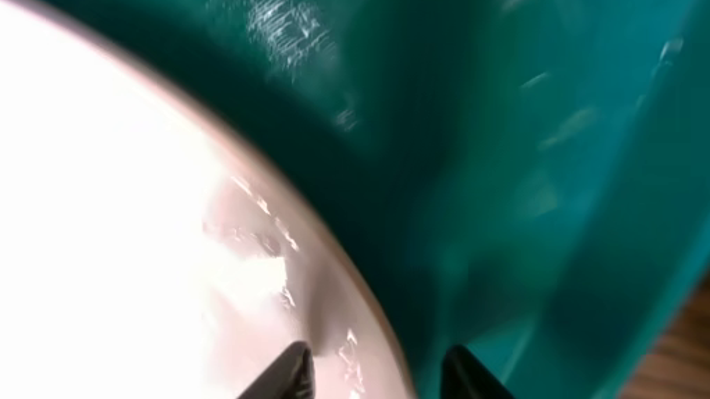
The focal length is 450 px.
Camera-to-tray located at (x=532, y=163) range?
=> 8.9 centimetres
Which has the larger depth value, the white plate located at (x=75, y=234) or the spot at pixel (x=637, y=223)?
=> The white plate located at (x=75, y=234)
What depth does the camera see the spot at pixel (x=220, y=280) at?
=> 10.9 centimetres
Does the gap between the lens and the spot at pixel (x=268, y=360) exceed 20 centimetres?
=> No
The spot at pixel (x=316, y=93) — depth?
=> 8.9 centimetres
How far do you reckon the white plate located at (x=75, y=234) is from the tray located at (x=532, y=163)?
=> 10.3 centimetres
